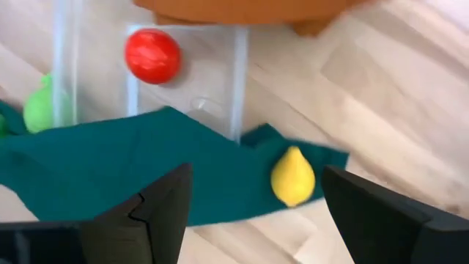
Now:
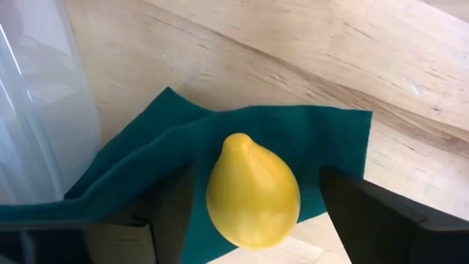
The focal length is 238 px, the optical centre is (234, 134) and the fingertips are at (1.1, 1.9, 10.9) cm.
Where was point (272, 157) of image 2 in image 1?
[307, 162]
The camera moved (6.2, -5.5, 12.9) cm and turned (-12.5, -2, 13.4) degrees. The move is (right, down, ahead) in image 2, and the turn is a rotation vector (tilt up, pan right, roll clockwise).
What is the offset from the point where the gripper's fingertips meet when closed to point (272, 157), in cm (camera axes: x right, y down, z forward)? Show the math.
Match in image 1: (307, 162)
Lens distortion: small
With the camera's turn undone = (307, 162) rotated by (12.5, 2, -13.4) degrees = (315, 91)
Parallax in y = 91 − 157 = -66 px
Pixels from centre = 91 − 134 = -43 px
Depth = (focal length × move down − pixels from centre × move ahead) / parallax = (238 × (-5.5) − (-43) × 12.9) / (-66) = (-1309 − (-554.7)) / (-66) = -754.3 / (-66) = 11.4 cm
Right of the camera = (x − centre x) × depth / focal length = (272 − 234) × 11.4 / 238 = 1.8 cm
Down from the camera = (y − centre y) × depth / focal length = (157 − 134) × 11.4 / 238 = 1.1 cm
From the fingertips = (right, down, depth) − fingertips = (1.8, 1.1, 11.4) − (1.1, 1.9, 10.9) = (0.7, -0.8, 0.5) cm
Would closing now pinch that exact spot? maybe
